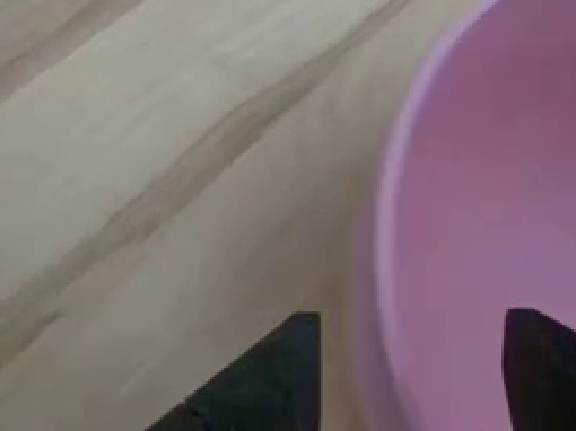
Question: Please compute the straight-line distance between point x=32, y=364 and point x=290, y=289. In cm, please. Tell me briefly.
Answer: Around 6.3 centimeters, point to point.

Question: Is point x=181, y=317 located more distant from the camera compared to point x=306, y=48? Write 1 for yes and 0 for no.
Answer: 0

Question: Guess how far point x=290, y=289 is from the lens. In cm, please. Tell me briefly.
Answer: Close to 18.7 centimeters.

